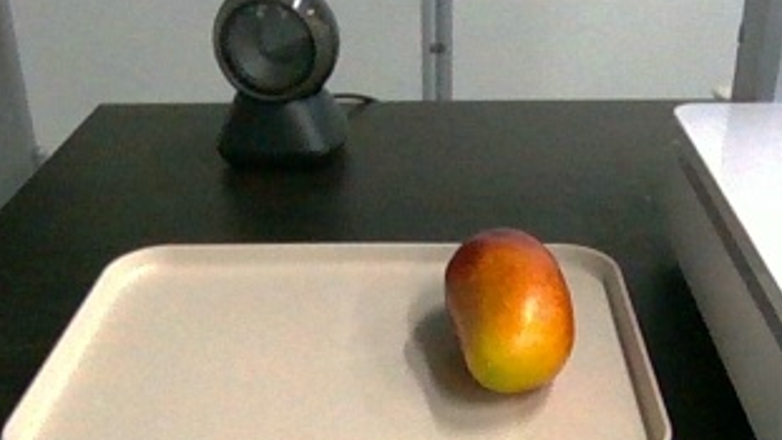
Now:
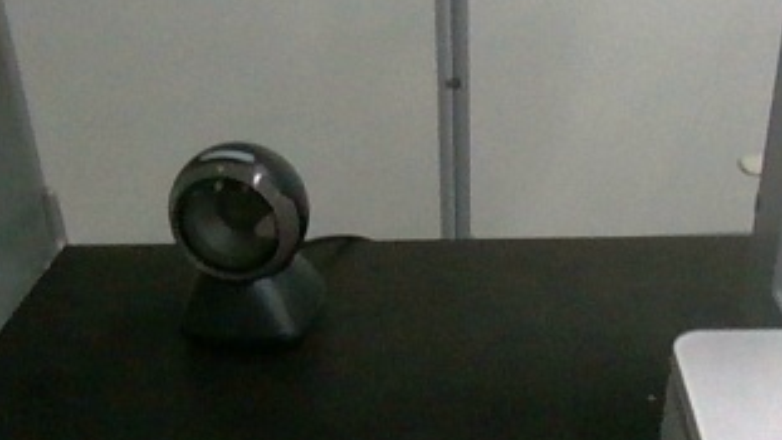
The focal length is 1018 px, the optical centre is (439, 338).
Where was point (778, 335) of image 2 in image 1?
[765, 106]
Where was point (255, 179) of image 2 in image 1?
[295, 3]
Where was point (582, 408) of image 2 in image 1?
[588, 204]
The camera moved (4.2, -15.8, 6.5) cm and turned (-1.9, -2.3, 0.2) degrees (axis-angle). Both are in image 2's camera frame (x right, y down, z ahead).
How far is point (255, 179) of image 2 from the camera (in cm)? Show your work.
Match in image 1: (295, 3)
Lens distortion: small
With the camera's turn undone = (295, 3) rotated by (1.9, 2.3, -0.2) degrees = (334, -33)
Shift in y = -33 - 179 = -212 px
Pixels from centre = -33 - 338 = -371 px
Depth = (focal length · move down - pixels from centre · move ahead) / shift = (1018 · (-15.8) - (-371) · 6.5) / (-212) = (-16084.4 - (-2411.5)) / (-212) = -13672.9 / (-212) = 64.5 cm
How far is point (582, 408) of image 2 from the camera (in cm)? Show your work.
Match in image 1: (588, 204)
Lens distortion: small
With the camera's turn undone = (588, 204) rotated by (1.9, 2.3, -0.2) degrees = (630, 168)
Shift in y = 168 - 408 = -240 px
Pixels from centre = 168 - 338 = -170 px
Depth = (focal length · move down - pixels from centre · move ahead) / shift = (1018 · (-15.8) - (-170) · 6.5) / (-240) = (-16084.4 - (-1105)) / (-240) = -14979.4 / (-240) = 62.4 cm
